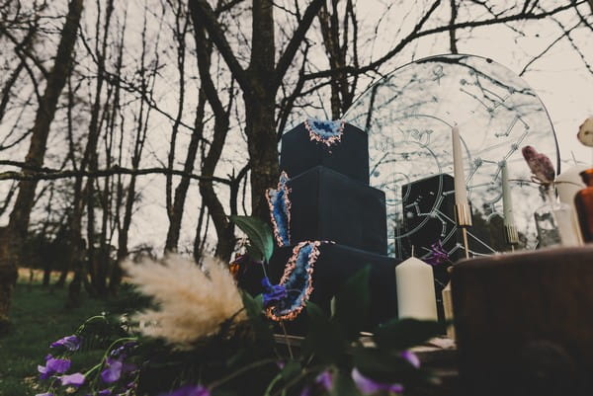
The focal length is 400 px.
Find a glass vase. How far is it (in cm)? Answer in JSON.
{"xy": [554, 221], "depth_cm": 61.6}
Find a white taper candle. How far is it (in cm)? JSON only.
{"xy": [459, 168], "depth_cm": 80.4}
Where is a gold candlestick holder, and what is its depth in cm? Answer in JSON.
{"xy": [464, 222], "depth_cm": 77.3}
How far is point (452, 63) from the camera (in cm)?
113.2
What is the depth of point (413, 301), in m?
0.764
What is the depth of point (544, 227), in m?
0.636
